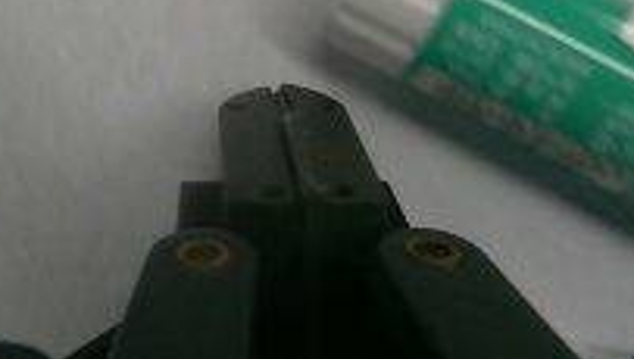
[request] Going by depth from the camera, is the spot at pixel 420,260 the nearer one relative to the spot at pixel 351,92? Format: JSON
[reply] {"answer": true}
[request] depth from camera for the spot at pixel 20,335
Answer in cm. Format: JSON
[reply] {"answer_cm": 10.8}
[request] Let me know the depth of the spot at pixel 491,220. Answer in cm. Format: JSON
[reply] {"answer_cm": 11.7}
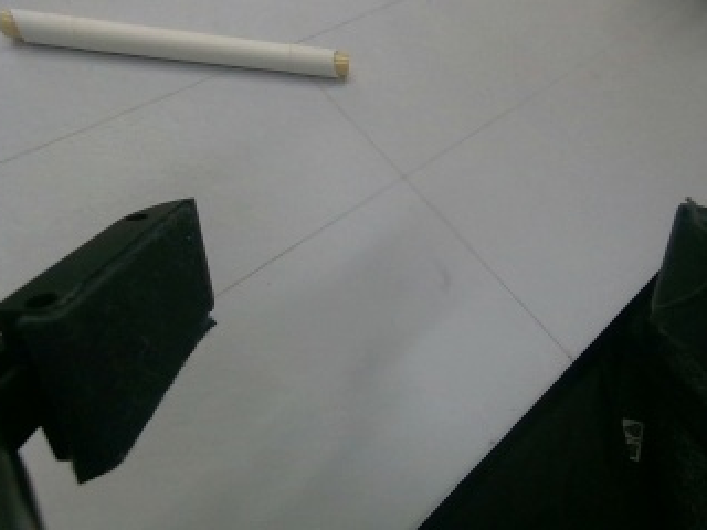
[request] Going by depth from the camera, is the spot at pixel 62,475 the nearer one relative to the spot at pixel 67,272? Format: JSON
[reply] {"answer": false}
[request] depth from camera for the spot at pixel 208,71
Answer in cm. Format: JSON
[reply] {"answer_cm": 22.9}
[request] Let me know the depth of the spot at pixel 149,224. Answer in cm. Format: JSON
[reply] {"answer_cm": 8.1}
